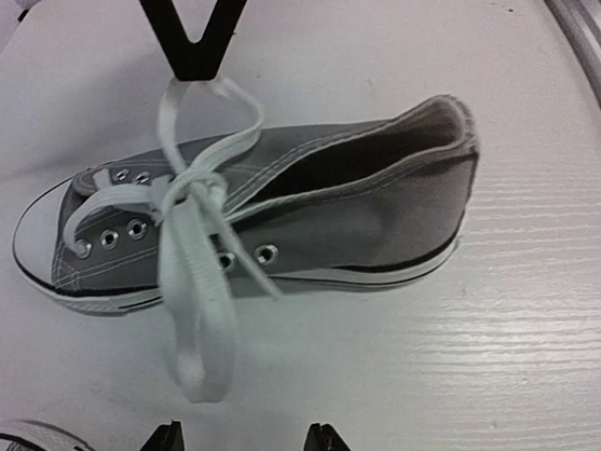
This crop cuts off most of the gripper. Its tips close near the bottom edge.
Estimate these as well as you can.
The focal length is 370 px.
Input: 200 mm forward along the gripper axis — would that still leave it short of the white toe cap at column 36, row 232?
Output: No
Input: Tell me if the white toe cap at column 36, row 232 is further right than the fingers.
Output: No
